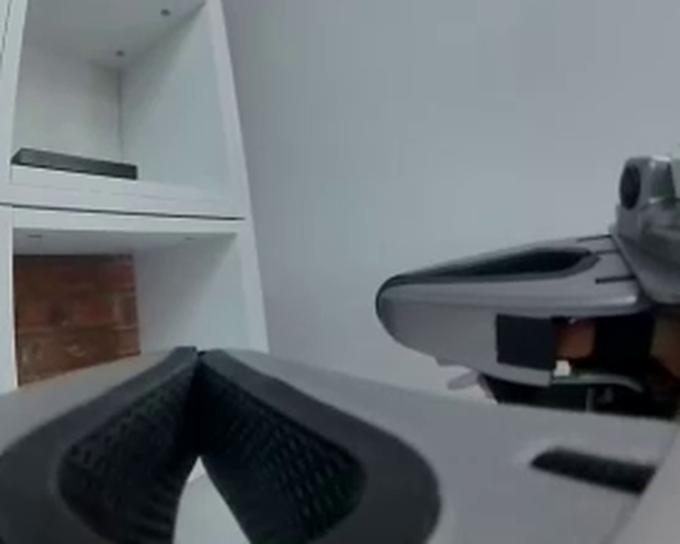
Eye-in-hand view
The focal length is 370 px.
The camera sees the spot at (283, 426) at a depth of 8.4 centimetres.
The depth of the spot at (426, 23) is 62.5 centimetres.
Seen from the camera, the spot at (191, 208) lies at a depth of 35.7 centimetres.
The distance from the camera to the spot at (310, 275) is 79.2 centimetres.
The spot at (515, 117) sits 59.6 centimetres from the camera.
